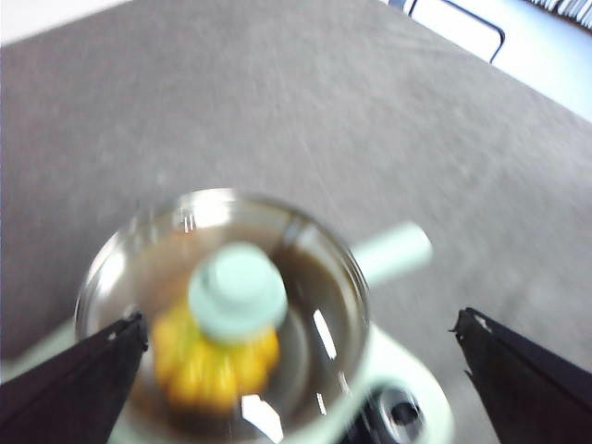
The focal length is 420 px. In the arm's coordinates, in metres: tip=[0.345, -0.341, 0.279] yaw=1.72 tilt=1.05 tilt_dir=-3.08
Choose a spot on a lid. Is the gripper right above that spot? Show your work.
Lid: pixel (247, 291)
Where the gripper would land: (272, 423)
Gap right in the picture ≈ -0.018 m
Gap up in the picture ≈ 0.044 m
Picture right, in the arm's axes = (cos(yaw), sin(yaw)) = (cos(1.72), sin(1.72)) = (-0.149, 0.989)
Picture up, in the arm's axes = (-sin(yaw), cos(yaw)) = (-0.989, -0.149)
Move = gap right × picture right + gap up × picture up = -0.018 × (-0.149, 0.989) + 0.044 × (-0.989, -0.149) = (-0.041, -0.024) m
Goal = tip + move = (0.345, -0.341) + (-0.041, -0.024) = (0.304, -0.365) m
Distance to move = √((-0.041)² + (-0.024)²) = 0.048 m
Lined up (within 0.02 m)? 0.048 ≥ 0.02, so no
